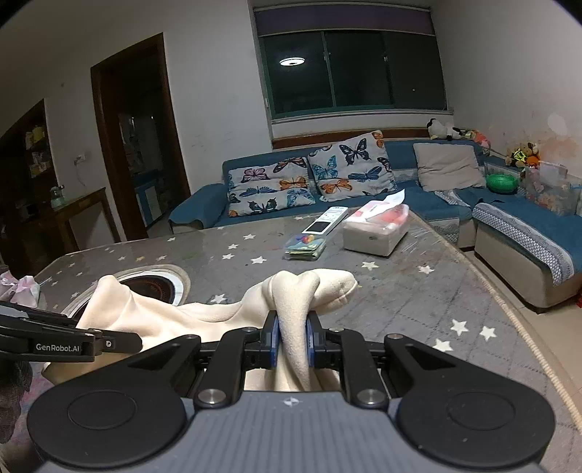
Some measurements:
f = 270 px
How far is the spot at pixel 144,201 from me, looking through this camera in cm? Roughly is fine.
about 307 cm

Roughly how far is the spot at pixel 390,221 from the spot at pixel 496,209 in the actual scene in cm? Roughly is fine.
about 140 cm

How much farther from the viewer is the spot at pixel 353,57 than the spot at pixel 390,221 in cm? Roughly is fine.
about 188 cm

The spot at pixel 346,47 — depth in cm? Roughly is fine.
about 225 cm

